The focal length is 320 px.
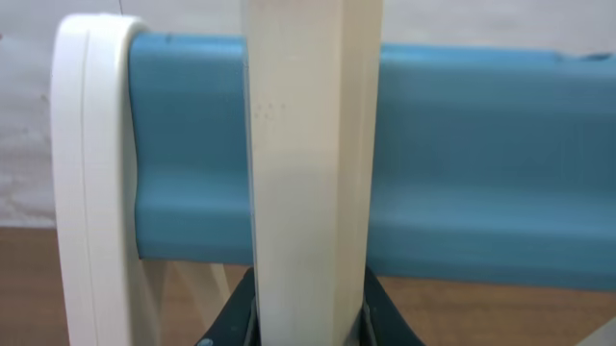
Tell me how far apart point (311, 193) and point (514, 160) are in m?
0.060

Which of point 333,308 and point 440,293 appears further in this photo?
point 440,293

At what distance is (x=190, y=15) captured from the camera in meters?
0.334

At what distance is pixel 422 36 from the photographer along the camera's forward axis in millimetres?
344

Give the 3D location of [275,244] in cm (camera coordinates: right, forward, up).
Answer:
(-0.6, 6.4, -1.4)

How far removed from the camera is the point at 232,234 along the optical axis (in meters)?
0.091

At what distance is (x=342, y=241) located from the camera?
0.213 ft

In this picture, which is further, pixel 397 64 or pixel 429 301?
pixel 429 301

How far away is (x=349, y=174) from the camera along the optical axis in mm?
63

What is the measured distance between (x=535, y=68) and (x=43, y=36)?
0.449m

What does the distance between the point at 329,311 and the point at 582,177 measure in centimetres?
7.7

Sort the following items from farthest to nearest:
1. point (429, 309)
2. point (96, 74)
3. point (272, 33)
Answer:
point (429, 309) → point (96, 74) → point (272, 33)

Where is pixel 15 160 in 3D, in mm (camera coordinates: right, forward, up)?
(-363, 392, 18)

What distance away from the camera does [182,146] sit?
0.087 meters

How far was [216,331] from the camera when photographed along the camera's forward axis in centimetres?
6.4

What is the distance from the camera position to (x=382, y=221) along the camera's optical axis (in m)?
0.088

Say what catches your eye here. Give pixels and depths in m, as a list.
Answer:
- stand (481, 164): 0.085 m
- pipette (310, 164): 0.060 m

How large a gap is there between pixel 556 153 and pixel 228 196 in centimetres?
8.9
